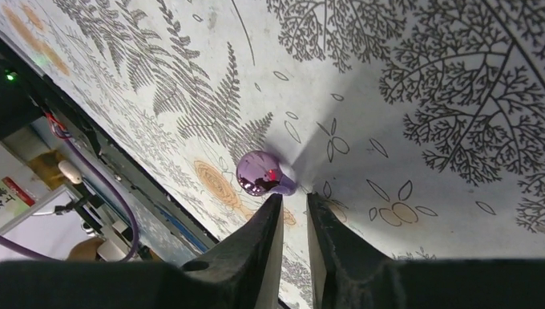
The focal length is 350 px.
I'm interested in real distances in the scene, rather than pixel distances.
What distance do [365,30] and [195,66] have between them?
0.08 meters

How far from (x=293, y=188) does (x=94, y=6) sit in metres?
0.13

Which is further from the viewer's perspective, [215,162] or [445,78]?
[215,162]

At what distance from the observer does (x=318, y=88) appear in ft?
0.34

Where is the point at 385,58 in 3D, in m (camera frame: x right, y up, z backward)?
(0.027, 0.023, -0.081)

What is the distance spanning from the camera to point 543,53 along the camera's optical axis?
2.28 inches

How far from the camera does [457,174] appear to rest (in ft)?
0.29

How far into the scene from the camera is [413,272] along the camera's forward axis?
1.25 inches

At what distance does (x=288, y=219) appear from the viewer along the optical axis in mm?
183

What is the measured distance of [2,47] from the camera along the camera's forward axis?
377 mm

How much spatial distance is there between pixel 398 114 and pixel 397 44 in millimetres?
20

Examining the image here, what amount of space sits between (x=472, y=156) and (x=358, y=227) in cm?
6.7

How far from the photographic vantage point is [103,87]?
24.7 centimetres

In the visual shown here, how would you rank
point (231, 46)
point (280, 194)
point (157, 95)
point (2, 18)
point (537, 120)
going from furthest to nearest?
1. point (2, 18)
2. point (157, 95)
3. point (280, 194)
4. point (231, 46)
5. point (537, 120)

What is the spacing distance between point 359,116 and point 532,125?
0.141 feet

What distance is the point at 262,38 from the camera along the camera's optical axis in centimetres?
10.6

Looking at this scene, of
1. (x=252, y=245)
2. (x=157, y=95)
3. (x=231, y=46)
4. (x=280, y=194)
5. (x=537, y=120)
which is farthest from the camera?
(x=157, y=95)

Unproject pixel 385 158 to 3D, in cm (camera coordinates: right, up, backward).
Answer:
(3.4, -0.1, -10.3)

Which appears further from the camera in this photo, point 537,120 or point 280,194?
point 280,194

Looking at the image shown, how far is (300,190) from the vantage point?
6.01 inches

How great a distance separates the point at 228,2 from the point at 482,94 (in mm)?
75

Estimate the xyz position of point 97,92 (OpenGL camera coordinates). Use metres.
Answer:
(-0.129, 0.046, -0.266)

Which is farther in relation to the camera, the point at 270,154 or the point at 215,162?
the point at 215,162
